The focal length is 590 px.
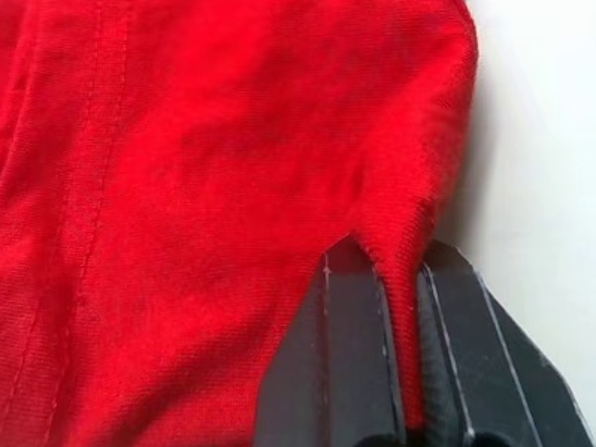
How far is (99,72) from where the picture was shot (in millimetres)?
121

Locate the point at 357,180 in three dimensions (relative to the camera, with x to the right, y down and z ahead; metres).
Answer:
(0.011, -0.008, 0.104)

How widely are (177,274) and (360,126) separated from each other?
0.04m

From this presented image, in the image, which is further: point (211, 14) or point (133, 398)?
point (211, 14)

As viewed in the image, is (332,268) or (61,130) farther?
(61,130)

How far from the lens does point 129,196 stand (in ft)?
0.36

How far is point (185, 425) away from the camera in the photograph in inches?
3.56

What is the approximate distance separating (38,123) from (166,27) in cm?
3.3

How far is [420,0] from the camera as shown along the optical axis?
11.3 centimetres

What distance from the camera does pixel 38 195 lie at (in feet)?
0.36

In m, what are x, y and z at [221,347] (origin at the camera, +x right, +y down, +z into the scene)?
(-0.012, 0.019, 0.093)

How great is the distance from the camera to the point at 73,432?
0.09 meters

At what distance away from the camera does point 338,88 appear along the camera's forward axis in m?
0.11

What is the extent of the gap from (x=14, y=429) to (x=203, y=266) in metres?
0.04

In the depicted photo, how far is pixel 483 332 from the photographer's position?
0.220 feet

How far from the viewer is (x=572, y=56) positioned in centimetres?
13.0

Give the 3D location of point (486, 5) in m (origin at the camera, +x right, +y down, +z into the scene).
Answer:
(0.047, -0.055, 0.144)

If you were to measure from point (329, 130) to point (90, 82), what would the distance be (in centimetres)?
5.0

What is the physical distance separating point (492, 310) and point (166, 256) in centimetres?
5.8

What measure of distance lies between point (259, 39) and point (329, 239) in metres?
0.05
